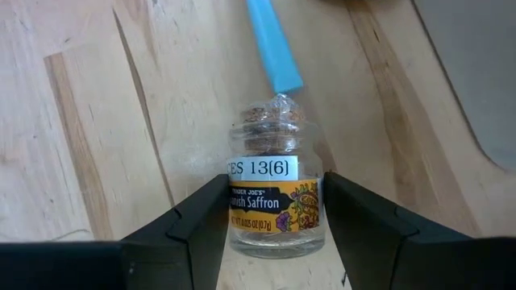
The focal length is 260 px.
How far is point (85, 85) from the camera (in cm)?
12.7
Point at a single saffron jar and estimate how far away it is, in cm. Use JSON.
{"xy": [270, 197], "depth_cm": 9.3}
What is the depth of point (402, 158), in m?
0.125
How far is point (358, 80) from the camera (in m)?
0.126
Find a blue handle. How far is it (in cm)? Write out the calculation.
Pixel: (273, 43)
Edges: (258, 50), (286, 39)
Apparent span = √((286 − 258)² + (50 − 39)²) = 30 px
Actual span ≈ 1.4 cm
Distance = focal length × actual span ÷ apparent span = 260 × 1.4 ÷ 30 = 12.1 cm
